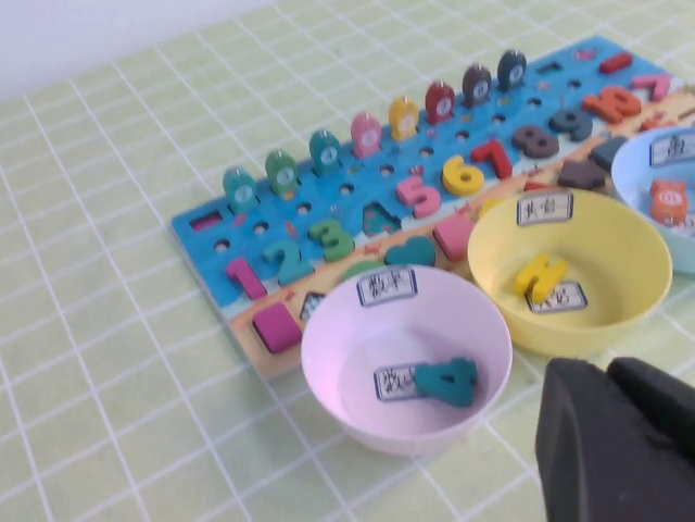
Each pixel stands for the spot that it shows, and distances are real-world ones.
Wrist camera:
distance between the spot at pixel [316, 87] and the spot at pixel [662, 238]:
347 millimeters
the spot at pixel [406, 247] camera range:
471 millimeters
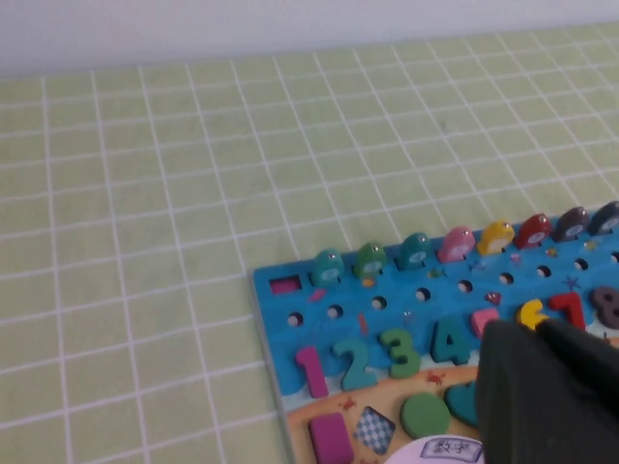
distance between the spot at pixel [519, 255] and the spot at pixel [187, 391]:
300 millimeters
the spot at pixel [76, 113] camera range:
575 millimeters
